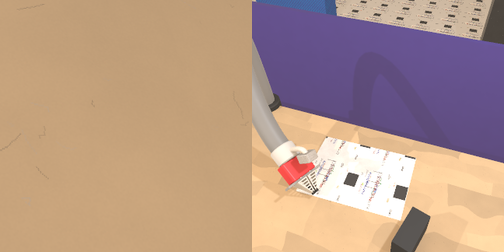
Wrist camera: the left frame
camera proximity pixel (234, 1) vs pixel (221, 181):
pixel (221, 181)
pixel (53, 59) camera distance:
0.153 meters
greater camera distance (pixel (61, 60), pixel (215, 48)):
pixel (215, 48)
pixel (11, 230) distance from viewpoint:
0.118 meters
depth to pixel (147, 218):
0.137 meters
